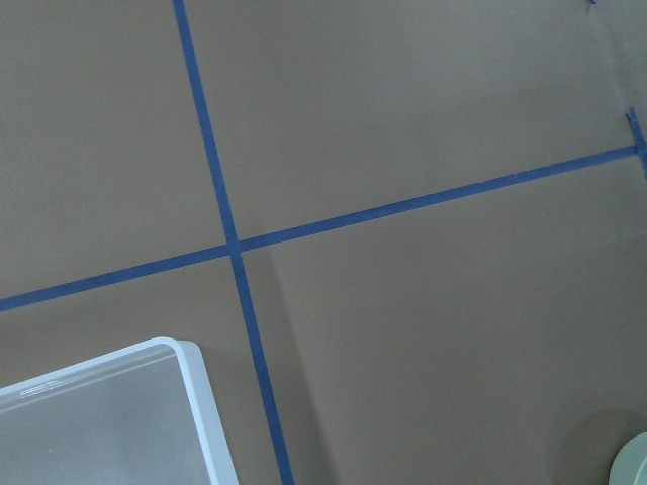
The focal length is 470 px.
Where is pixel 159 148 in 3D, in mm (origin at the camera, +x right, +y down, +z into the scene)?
(-145, -86, 415)

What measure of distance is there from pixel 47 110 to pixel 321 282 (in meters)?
0.284

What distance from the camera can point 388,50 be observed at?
17.50 inches

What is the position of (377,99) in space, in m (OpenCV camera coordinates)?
(0.050, -0.136, 0.438)

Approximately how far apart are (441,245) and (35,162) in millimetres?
362

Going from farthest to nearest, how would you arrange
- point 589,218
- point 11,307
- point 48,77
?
point 589,218 → point 48,77 → point 11,307

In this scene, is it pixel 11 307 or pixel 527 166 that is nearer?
pixel 11 307

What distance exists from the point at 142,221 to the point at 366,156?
8.13 inches

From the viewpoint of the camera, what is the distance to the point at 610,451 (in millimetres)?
415

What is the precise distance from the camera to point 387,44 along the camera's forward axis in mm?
445

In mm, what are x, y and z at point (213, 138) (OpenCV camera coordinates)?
(-98, -95, 420)

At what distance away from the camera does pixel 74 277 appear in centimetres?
39.5

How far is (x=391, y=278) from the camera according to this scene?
16.46 inches

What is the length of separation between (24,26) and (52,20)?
0.079ft

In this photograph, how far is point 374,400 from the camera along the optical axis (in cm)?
40.4

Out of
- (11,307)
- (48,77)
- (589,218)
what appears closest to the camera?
(11,307)

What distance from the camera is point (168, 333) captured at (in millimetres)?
396

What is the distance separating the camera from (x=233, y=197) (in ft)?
1.362

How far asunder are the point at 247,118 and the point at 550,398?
36.9 centimetres

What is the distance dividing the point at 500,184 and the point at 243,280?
25.2cm

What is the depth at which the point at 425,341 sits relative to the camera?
414 millimetres

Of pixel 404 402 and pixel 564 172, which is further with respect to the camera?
pixel 564 172
